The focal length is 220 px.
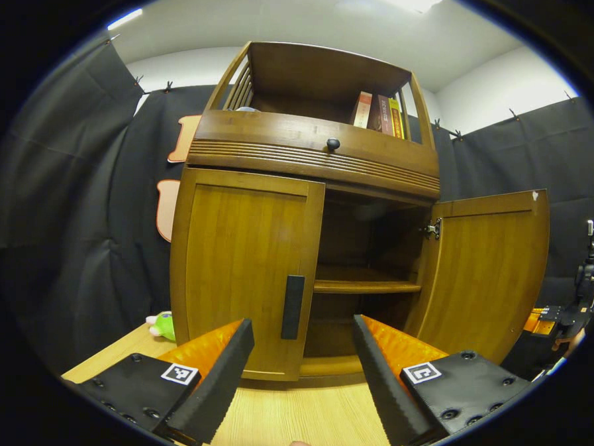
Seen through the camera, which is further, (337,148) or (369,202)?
(369,202)

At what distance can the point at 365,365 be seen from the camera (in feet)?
0.308

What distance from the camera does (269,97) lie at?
0.800 metres

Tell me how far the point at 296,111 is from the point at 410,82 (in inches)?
19.89

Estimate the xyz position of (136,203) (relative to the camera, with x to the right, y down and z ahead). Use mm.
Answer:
(-771, -108, 797)

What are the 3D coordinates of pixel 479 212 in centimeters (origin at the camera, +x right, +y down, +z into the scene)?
(33.1, -2.2, 27.8)

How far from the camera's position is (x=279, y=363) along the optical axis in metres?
0.385

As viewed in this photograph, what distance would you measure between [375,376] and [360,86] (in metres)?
0.951

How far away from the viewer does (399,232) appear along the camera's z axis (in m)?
0.574

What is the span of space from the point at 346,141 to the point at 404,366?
44.3 cm

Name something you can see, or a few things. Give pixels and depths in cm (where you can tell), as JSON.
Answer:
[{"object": "small round knob", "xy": [332, 142], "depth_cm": 38.8}, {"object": "green soft toy", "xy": [162, 326], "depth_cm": 53.0}, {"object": "pale wooden table", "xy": [289, 421]}, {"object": "shoe cabinet", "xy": [308, 208], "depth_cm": 39.7}]

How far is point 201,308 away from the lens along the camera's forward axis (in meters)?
0.362

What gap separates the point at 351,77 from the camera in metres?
0.615

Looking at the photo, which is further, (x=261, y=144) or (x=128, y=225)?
(x=128, y=225)

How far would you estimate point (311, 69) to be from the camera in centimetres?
60.8

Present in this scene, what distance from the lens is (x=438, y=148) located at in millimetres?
1027

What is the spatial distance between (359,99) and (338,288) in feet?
2.195

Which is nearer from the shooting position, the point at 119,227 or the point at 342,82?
the point at 342,82
